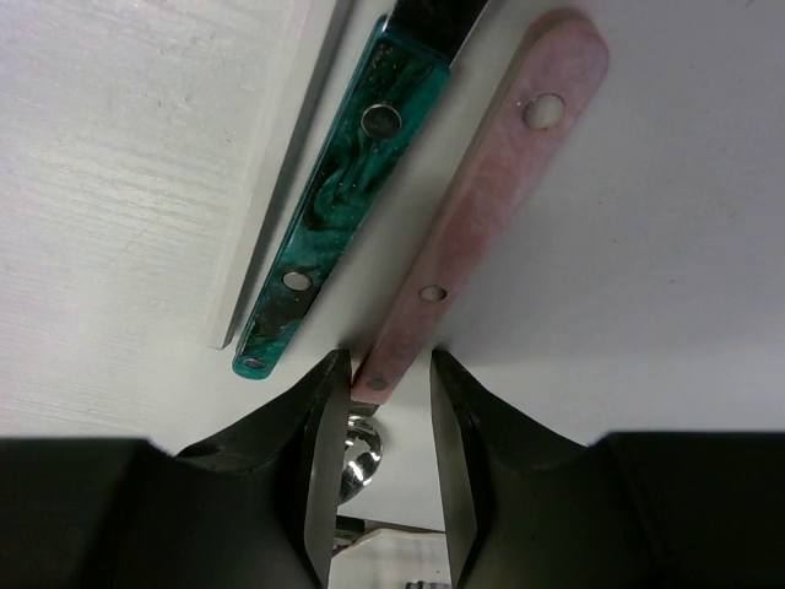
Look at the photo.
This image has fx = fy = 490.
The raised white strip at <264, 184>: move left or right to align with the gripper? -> right
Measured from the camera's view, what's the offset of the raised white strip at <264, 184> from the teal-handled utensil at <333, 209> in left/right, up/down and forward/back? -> left 0.014 metres, up 0.005 metres, forward 0.003 metres
